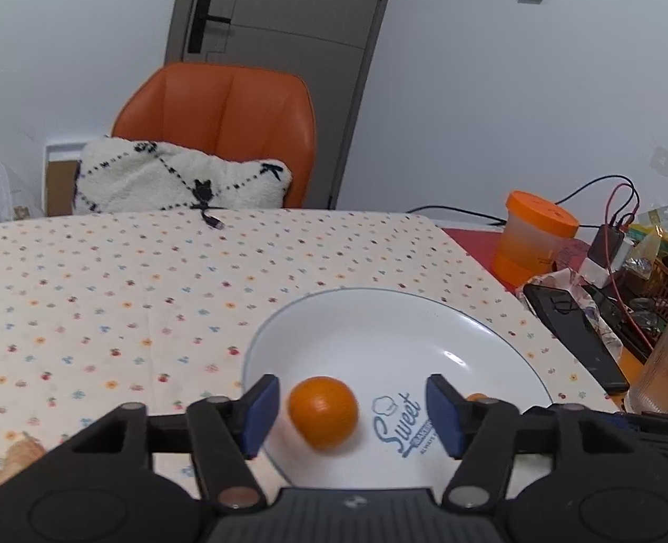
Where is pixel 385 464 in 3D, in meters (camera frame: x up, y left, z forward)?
(-0.114, -0.030, 0.212)

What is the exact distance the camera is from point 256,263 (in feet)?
1.259

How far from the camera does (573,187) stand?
0.816 meters

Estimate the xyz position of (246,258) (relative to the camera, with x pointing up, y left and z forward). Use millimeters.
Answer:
(13, 88, 388)

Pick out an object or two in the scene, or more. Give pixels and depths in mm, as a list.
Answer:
- flower-printed cloth table cover [69, 296]: 279 mm

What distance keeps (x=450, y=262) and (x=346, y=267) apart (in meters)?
0.151

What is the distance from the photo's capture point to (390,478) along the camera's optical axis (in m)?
0.203

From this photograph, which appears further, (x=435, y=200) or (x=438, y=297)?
(x=435, y=200)

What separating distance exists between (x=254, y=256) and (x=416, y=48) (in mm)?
1308

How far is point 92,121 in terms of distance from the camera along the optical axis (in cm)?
128.4

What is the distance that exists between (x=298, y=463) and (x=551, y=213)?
0.416 m

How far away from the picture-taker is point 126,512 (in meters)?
0.049

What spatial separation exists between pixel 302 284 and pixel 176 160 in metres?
0.529

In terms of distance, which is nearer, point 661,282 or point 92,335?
point 92,335

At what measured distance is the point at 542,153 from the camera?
35.05 inches

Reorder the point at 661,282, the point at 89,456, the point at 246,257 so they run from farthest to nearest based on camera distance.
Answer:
the point at 661,282 → the point at 246,257 → the point at 89,456

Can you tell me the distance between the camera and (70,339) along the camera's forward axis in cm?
24.2

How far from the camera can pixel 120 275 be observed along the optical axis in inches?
12.62
